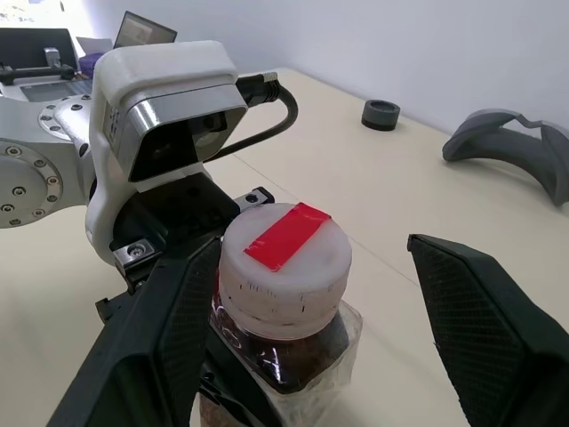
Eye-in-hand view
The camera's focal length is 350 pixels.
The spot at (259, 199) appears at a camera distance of 17 cm.
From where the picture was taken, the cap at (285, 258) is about 10 cm away.
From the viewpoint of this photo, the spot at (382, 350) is 26 cm away.
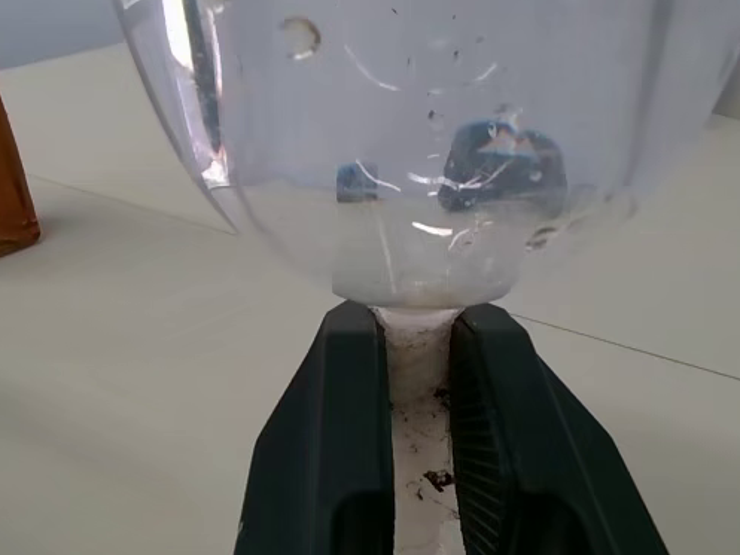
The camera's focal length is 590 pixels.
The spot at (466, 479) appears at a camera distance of 8 cm.
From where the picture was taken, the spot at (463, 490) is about 8 cm away.
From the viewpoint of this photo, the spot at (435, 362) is 9 cm away.
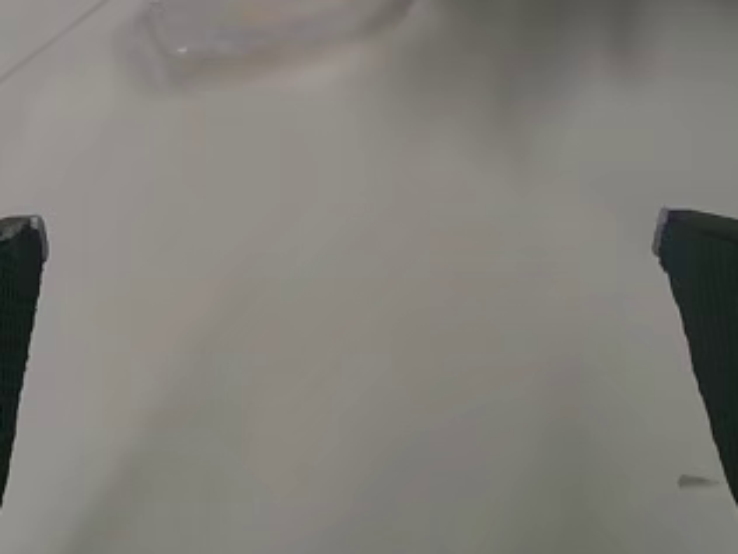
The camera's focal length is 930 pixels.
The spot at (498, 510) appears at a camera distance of 17 cm.
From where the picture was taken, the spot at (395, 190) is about 24 cm away.
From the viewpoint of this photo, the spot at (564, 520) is 17 cm away.
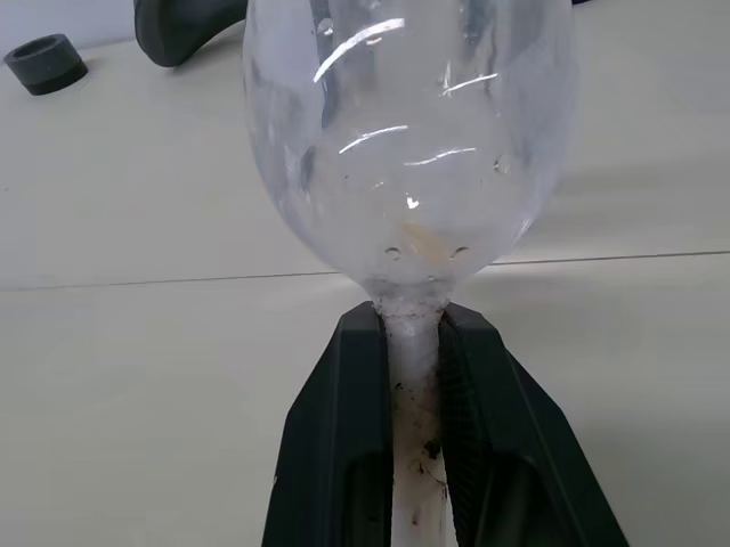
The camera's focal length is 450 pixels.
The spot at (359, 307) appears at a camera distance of 9 cm.
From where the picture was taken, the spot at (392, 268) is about 9 cm away.
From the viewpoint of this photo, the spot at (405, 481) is 8 cm away.
